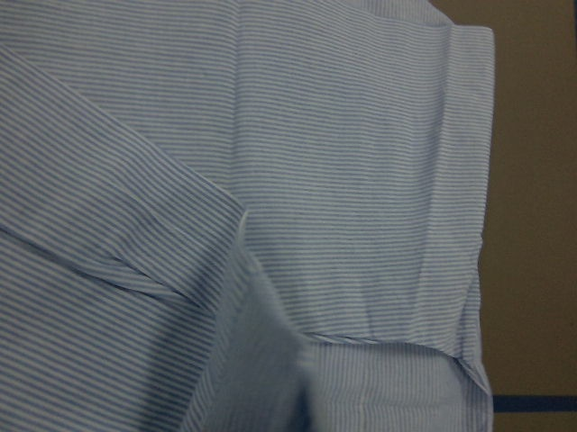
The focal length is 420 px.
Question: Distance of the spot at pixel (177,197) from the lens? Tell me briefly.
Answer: 0.186 m, roughly.

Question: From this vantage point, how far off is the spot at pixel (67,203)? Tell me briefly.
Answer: 0.166 m.

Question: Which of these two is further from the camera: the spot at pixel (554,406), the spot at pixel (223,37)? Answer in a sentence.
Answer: The more distant is the spot at pixel (554,406).

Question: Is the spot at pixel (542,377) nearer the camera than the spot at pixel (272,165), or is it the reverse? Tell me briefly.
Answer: The spot at pixel (272,165), it seems.

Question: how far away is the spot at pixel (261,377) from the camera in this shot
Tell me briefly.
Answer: Approximately 0.151 m.

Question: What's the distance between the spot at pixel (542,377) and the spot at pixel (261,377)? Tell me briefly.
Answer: About 0.209 m.

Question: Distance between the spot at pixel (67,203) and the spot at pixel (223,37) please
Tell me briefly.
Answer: Roughly 0.112 m in a straight line.

